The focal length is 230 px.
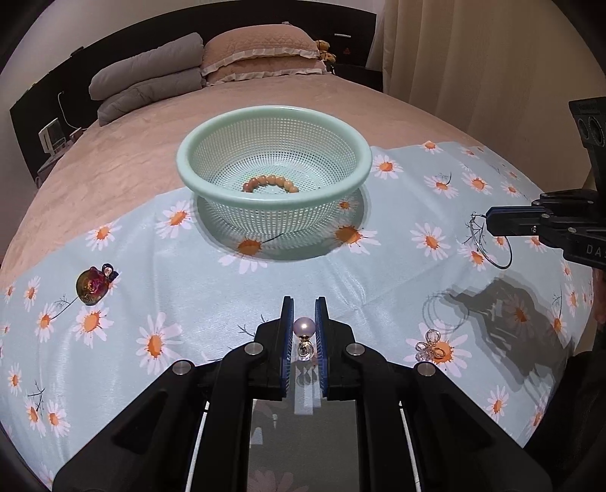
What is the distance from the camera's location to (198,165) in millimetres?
239

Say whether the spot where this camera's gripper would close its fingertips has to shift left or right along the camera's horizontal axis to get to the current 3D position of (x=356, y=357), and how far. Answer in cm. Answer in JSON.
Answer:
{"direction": "right", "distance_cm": 2.0}

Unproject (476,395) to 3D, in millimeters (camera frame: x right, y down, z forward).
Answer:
(151, 130, 128)

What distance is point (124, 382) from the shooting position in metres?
0.127

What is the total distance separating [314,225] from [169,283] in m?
0.163

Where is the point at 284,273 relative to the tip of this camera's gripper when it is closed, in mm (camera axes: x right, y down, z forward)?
(-16, -11, 80)

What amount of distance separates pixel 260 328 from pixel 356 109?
0.631m

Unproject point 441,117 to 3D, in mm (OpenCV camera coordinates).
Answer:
(832, -776, 1060)

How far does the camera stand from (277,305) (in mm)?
190

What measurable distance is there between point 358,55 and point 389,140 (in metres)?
1.607

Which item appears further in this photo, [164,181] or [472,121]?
[472,121]

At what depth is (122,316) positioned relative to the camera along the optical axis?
0.169m

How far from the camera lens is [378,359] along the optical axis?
0.073 m

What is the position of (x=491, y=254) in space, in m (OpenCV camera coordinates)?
(0.254, 0.010, 0.238)

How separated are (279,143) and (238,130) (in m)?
0.065

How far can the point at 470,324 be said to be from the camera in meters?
0.177

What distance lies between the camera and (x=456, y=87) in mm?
847

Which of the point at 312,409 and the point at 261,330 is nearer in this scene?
the point at 261,330

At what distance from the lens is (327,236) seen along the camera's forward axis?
0.804 feet

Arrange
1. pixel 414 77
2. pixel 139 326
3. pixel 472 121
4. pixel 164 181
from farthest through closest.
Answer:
pixel 414 77, pixel 472 121, pixel 164 181, pixel 139 326

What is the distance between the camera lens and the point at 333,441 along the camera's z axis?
120mm

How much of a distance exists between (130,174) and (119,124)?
0.657 metres

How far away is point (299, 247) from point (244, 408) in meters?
0.185

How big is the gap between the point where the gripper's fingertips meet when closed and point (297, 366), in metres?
0.063

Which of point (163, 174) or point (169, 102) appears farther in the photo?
point (169, 102)

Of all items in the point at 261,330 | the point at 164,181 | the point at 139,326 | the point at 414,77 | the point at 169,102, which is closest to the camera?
the point at 261,330

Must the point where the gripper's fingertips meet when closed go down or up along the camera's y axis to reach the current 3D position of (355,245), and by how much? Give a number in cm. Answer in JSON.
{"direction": "up", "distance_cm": 3.6}
